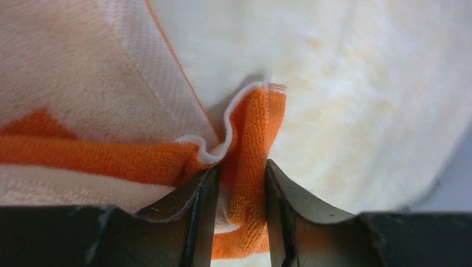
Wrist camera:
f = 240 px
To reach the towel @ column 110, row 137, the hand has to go left.
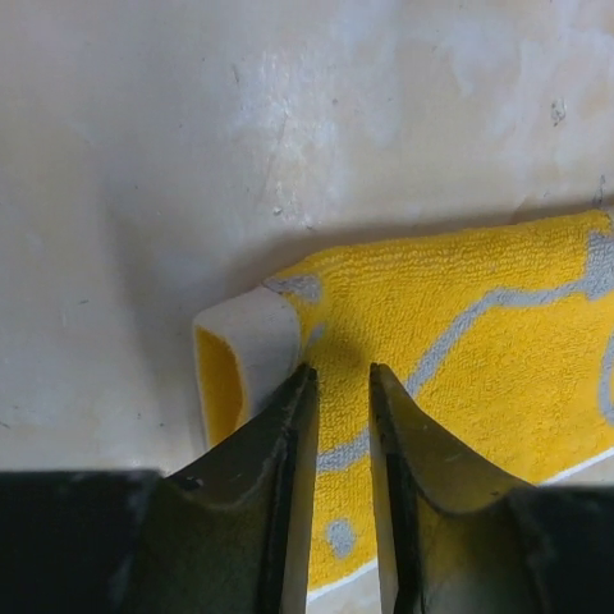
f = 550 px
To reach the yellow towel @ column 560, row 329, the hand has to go right.
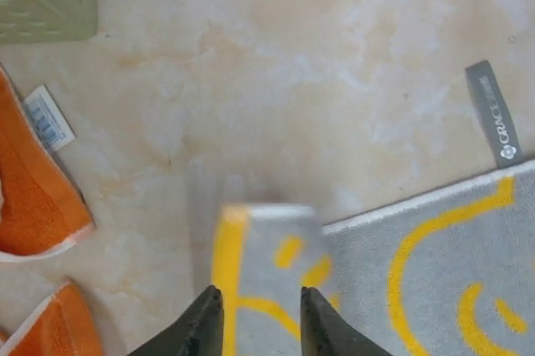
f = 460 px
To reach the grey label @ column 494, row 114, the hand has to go right.
